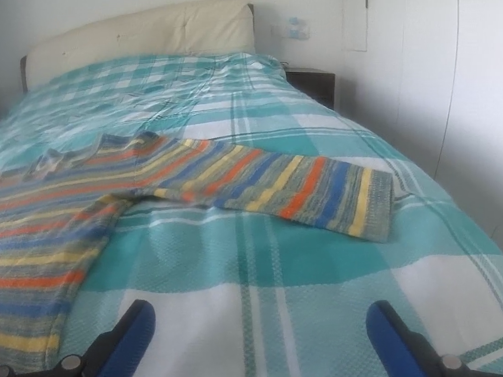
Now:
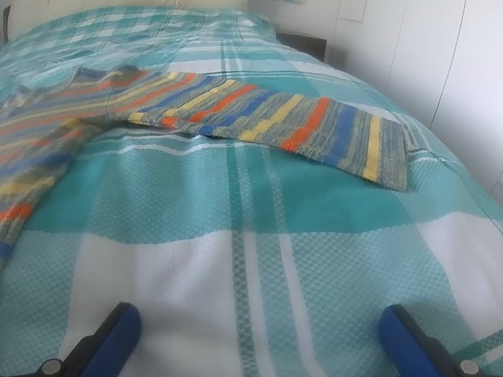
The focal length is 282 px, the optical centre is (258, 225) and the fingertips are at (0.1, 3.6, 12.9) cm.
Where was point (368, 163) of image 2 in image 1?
[355, 220]
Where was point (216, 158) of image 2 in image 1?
[227, 226]
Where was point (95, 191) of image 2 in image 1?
[133, 259]
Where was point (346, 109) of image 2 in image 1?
[340, 166]
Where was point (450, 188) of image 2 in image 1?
[430, 231]
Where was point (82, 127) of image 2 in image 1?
[116, 202]
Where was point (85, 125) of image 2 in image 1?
[118, 200]
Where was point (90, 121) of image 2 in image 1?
[122, 196]
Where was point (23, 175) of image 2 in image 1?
[71, 246]
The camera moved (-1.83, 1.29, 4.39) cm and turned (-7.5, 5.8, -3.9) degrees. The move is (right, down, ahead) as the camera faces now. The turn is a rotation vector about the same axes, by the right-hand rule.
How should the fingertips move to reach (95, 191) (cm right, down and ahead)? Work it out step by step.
Match in image 1: (133, 259)
Lens distortion: too large to triangulate
Depth ≈ 14.0 cm
Right of the camera ≈ -9.3 cm
Down from the camera ≈ -1.9 cm
Offset = (right, down, depth) - fingertips = (-9.3, -1.9, 14.0) - (0.1, 3.6, 12.9) = (-9.4, -5.5, 1.1) cm
Between the fingers? no
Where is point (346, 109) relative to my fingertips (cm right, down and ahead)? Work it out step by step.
Match in image 1: (340, 166)
Lens distortion: too large to triangulate
Depth ≈ 24.4 cm
Right of the camera ≈ 8.5 cm
Down from the camera ≈ -11.2 cm
Offset = (right, down, depth) - fingertips = (8.5, -11.2, 24.4) - (0.1, 3.6, 12.9) = (8.4, -14.8, 11.5) cm
Between the fingers? no
